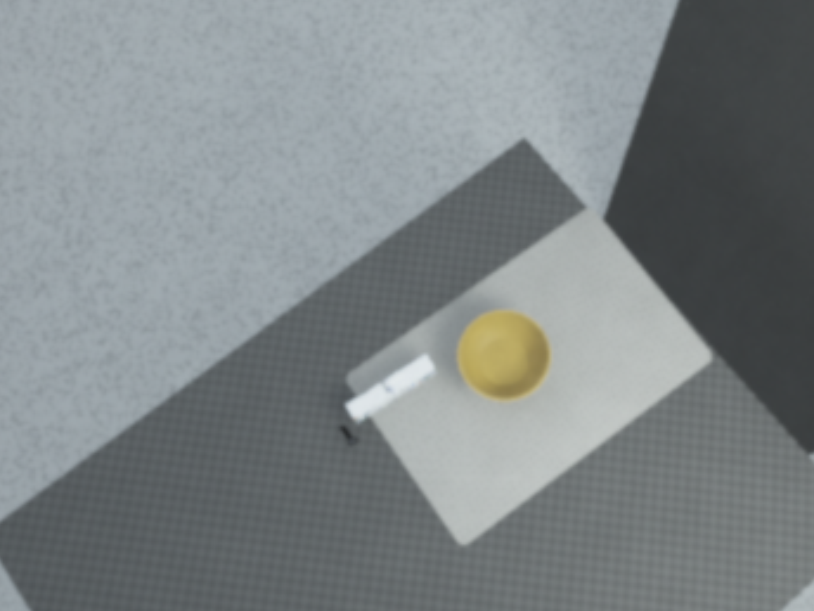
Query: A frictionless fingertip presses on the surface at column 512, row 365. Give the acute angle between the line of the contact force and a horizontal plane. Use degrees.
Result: ~88 degrees
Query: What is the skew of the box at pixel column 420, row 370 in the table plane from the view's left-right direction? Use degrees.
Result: ~32 degrees
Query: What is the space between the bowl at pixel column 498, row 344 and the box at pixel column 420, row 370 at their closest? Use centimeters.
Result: ~3.2 cm
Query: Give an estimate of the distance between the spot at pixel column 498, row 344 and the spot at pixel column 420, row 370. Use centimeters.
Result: ~11.0 cm
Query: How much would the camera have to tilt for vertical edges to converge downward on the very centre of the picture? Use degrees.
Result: ~17 degrees
